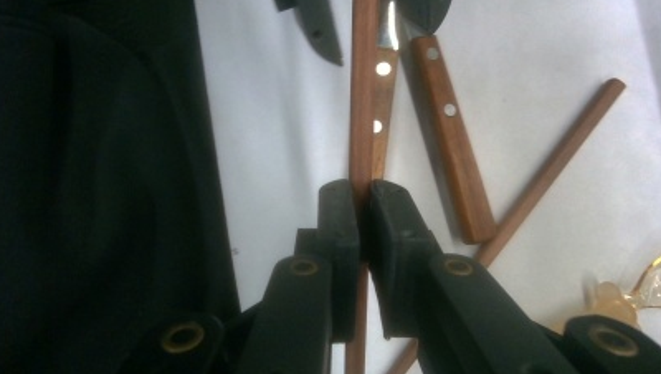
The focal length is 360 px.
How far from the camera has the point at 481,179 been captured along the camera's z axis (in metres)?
0.175

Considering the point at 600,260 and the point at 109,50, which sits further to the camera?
the point at 109,50

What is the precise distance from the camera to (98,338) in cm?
18.5

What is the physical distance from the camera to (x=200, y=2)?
0.176 metres

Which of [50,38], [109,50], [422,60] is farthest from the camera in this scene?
[109,50]

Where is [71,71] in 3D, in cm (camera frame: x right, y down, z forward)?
(-16.2, -7.2, 22.1)

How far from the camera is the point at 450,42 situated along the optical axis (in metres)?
0.177

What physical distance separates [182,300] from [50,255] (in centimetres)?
6.8

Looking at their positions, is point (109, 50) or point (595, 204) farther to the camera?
point (109, 50)

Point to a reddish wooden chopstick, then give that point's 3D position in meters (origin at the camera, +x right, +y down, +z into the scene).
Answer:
(361, 91), at (0.008, -0.024, 0.091)

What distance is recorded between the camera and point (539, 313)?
17.3cm

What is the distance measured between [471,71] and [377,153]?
6.5 centimetres

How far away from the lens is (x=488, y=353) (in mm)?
45

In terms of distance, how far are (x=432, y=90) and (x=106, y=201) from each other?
179mm

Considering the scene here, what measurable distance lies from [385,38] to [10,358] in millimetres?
225

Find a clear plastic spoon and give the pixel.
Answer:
(638,300)

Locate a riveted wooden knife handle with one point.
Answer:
[380, 101]

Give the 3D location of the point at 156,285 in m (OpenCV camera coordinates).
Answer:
(-0.098, 0.055, 0.201)

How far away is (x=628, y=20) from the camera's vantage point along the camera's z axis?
0.178 meters

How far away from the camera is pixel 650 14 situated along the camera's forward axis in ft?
0.586
